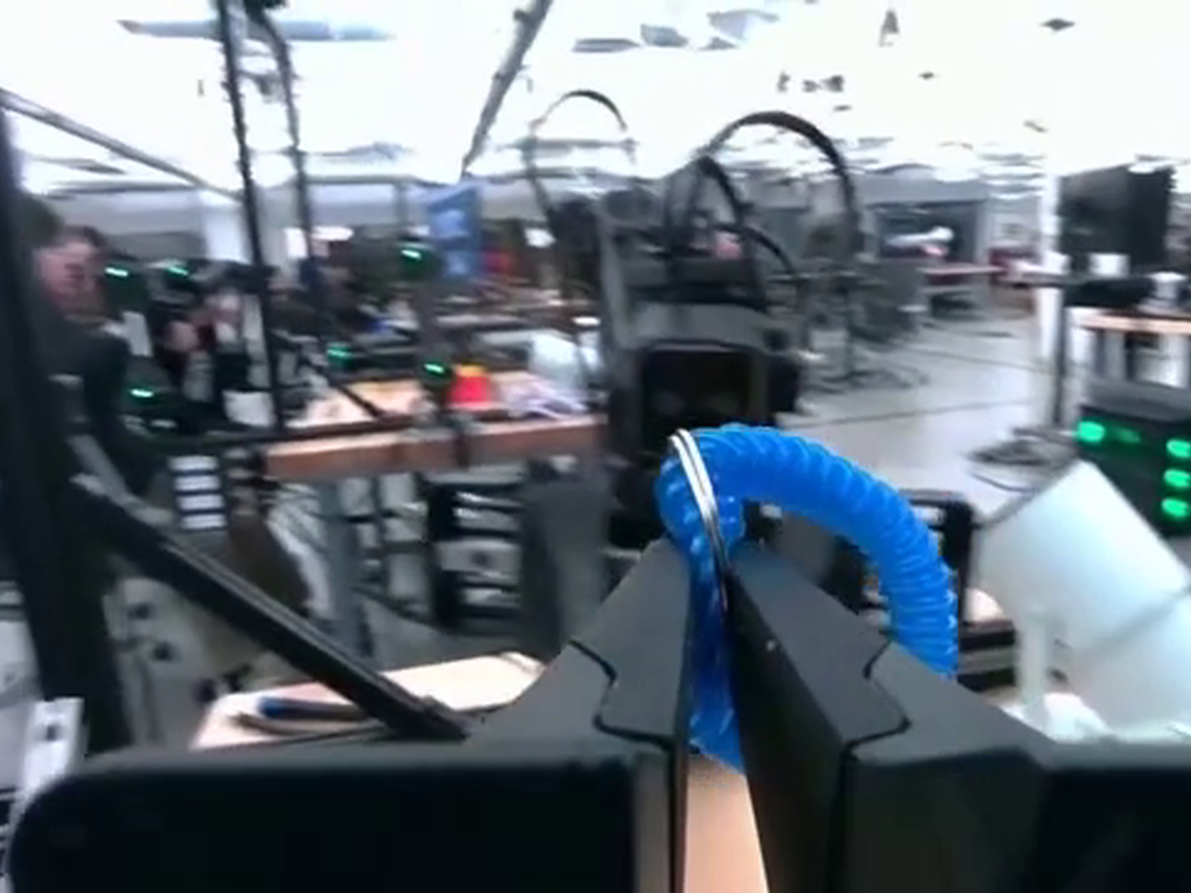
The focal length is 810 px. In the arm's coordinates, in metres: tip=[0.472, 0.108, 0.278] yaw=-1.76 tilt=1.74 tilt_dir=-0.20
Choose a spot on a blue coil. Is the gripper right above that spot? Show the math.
Blue coil: pixel (775, 470)
Spot straight below the gripper: (715, 579)
Gap right in the image: about 0.010 m
Gap up in the image: about 0.002 m
Image right, in the arm's axes = (cos(yaw), sin(yaw)) = (cos(-1.76), sin(-1.76)) = (-0.188, -0.982)
Image up, in the arm's axes = (-sin(yaw), cos(yaw)) = (0.982, -0.188)
Move = gap right * image right + gap up * image up = 0.010 * (-0.188, -0.982) + 0.002 * (0.982, -0.188) = (0.000, -0.010) m
New position = tip + move = (0.472, 0.108) + (0.000, -0.010) = (0.472, 0.098) m
Distance to move = sqrt(0.000^2 + (-0.010)^2) = 0.010 m
Lined up (within 0.02 m)? 0.010 < 0.02, so yes
